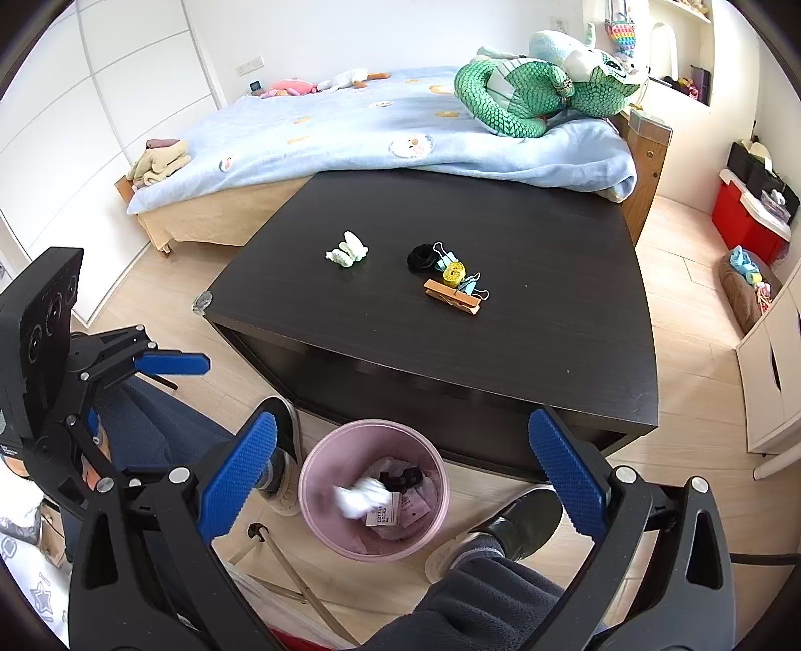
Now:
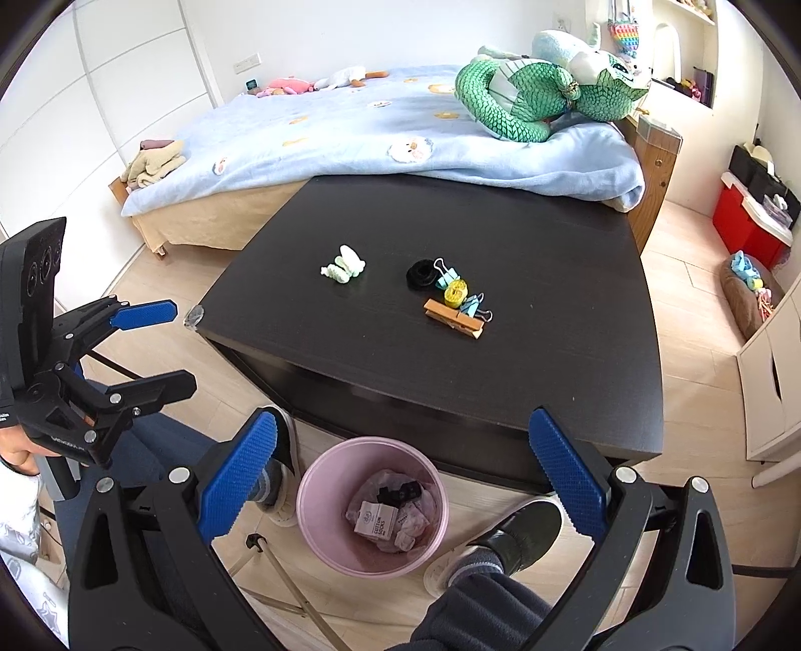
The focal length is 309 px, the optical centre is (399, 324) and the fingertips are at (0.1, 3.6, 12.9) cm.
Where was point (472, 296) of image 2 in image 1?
[469, 277]
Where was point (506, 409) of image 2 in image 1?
[502, 382]
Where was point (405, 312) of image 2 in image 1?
[406, 292]
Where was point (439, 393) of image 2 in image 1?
[438, 366]
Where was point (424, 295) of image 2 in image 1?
[423, 276]
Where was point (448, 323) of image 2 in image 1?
[447, 301]
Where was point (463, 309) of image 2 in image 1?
[461, 288]
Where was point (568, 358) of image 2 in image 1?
[562, 334]
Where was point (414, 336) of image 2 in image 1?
[414, 314]
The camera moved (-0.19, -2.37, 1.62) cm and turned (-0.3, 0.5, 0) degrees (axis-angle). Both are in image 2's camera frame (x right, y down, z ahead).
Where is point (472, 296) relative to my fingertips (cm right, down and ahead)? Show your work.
Same point in image 1: (469, 277)
Lens distortion: small
With the camera's turn undone = (469, 277) rotated by (0.3, -0.5, 0) degrees = (466, 275)
Disparity in y = 275 - 296 = -21 px
Pixels from centre = 275 - 324 = -49 px
Depth = (focal length * move down - pixels from centre * move ahead) / disparity = (309 * (-2.37) - (-49) * 1.62) / (-21) = (-732.33 - (-79.38)) / (-21) = -652.95 / (-21) = 31.1 cm
Right of the camera: about 7.5 cm
Down from the camera: about -2.9 cm
Offset = (right, down, depth) - fingertips = (7.5, -2.9, 31.1) - (0.1, 3.6, 12.9) = (7.4, -6.5, 18.2) cm
Between the fingers? no
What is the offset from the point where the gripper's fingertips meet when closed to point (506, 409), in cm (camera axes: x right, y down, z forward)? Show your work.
Same point in image 1: (502, 382)
Lens distortion: too large to triangulate
Estimated depth: about 24.3 cm
Right of the camera: about 9.0 cm
Down from the camera: about 7.2 cm
Offset = (right, down, depth) - fingertips = (9.0, 7.2, 24.3) - (0.1, 3.6, 12.9) = (8.9, 3.6, 11.4) cm
Between the fingers? no
